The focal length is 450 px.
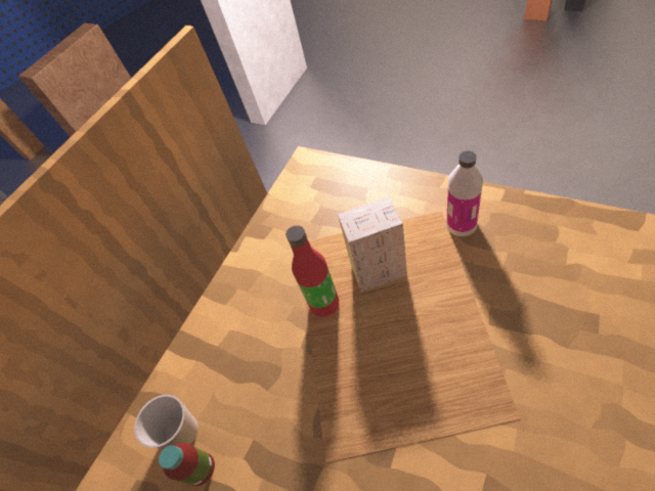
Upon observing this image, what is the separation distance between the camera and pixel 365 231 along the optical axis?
2.446 ft

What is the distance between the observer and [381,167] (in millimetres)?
1060

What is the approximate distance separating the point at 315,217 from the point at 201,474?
21.27 inches

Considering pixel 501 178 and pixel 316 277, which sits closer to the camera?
pixel 316 277

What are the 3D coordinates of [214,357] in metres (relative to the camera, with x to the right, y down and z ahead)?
(-0.210, 0.210, 0.858)

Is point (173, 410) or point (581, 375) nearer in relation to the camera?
point (581, 375)

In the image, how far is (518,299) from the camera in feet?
2.638

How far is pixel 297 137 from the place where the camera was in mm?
2468

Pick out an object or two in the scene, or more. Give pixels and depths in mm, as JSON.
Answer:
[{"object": "cup", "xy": [165, 422], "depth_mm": 785}, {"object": "bottle", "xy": [312, 274], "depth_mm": 744}]

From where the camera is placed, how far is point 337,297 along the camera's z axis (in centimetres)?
85.1

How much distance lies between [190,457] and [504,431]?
479mm

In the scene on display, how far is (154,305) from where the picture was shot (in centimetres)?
109.7

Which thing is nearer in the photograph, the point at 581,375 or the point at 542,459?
the point at 542,459

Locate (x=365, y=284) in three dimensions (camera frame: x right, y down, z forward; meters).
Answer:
(0.075, 0.076, 0.858)

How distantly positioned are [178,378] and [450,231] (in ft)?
1.964

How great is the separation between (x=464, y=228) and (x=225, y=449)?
0.591 metres

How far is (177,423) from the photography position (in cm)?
79.4

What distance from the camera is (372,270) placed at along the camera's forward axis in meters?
0.825
